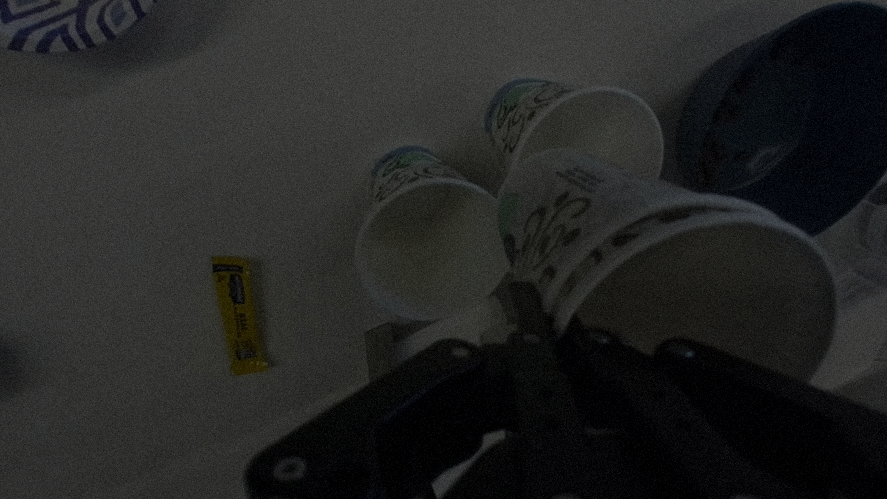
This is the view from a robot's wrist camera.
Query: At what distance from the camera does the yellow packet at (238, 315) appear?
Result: 387 mm.
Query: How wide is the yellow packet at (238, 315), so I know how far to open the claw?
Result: 27 mm.
